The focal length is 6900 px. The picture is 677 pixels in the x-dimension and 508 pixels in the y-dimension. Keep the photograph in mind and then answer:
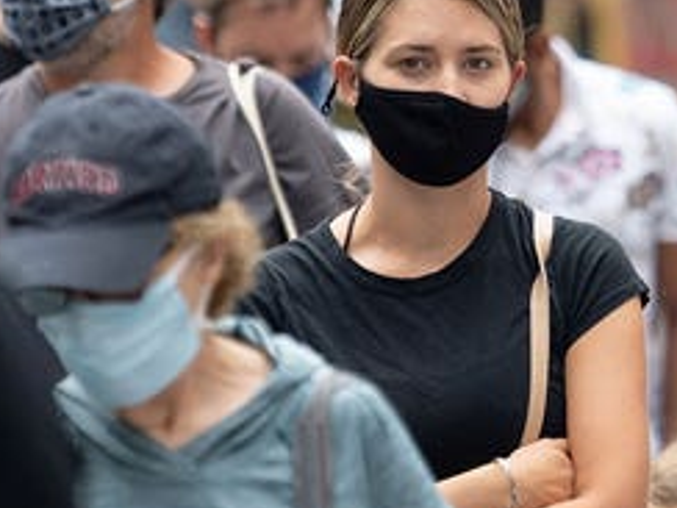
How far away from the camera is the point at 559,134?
1679 cm

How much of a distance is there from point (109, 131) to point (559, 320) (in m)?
2.68

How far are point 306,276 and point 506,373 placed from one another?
0.39 metres

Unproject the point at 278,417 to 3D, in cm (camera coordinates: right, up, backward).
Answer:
(-7, -20, -853)

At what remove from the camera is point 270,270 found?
36.2 feet

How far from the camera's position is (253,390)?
8571mm

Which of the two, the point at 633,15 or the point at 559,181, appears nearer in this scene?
the point at 559,181

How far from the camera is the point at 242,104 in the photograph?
44.8 feet

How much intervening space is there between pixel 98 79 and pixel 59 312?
5889mm

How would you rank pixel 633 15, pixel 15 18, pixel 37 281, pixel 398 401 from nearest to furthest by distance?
pixel 37 281 < pixel 398 401 < pixel 15 18 < pixel 633 15

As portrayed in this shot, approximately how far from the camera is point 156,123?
27.8 feet

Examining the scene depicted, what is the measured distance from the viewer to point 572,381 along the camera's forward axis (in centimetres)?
1097

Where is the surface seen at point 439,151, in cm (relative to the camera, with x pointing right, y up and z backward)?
(16, 17, -1117)

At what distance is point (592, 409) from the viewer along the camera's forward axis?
35.8 ft

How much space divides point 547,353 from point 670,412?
6855mm

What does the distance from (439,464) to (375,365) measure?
0.65ft

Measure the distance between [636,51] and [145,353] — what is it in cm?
2893

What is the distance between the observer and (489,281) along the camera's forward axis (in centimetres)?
1104

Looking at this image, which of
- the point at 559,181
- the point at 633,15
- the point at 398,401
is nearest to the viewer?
the point at 398,401

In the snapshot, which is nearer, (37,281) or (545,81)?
(37,281)

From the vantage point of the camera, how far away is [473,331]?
35.9 ft

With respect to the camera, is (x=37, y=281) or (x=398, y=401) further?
(x=398, y=401)

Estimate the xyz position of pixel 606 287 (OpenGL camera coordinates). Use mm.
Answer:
(428, -53, -11028)
